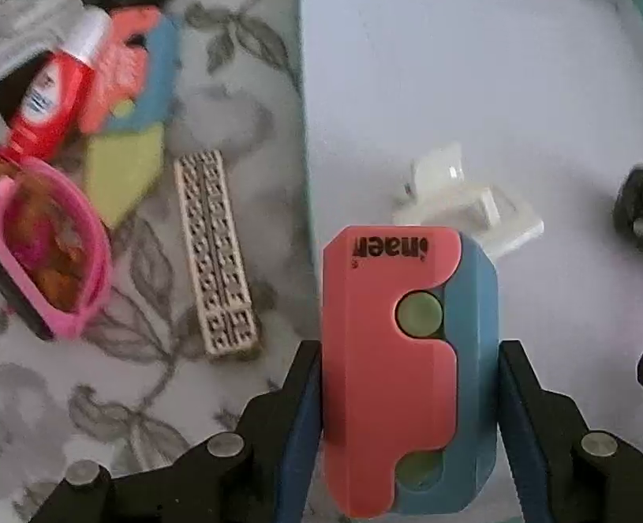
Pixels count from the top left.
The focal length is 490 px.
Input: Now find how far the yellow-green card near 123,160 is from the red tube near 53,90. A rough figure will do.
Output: 46 mm
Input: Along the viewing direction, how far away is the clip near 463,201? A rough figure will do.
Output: 173 mm
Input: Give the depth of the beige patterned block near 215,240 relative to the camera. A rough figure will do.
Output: 178 mm
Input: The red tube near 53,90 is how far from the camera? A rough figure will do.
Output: 174 mm
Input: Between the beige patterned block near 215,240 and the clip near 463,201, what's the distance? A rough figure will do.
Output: 93 mm
